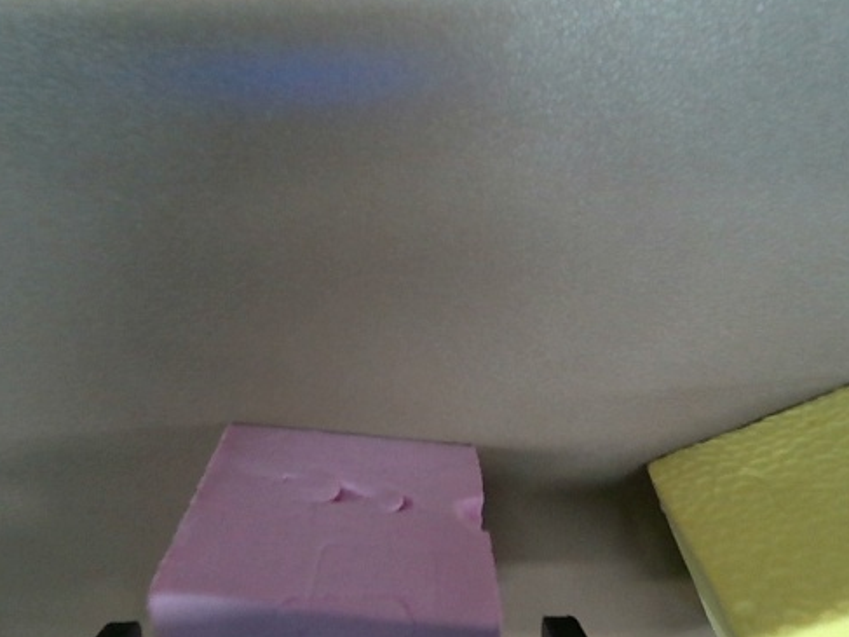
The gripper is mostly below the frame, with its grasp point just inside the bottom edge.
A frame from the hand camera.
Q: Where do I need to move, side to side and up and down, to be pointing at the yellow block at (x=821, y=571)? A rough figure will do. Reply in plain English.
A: 92mm to the right and 28mm up in the gripper's frame.
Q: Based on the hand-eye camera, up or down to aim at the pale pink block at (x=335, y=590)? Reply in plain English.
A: The gripper should go up.
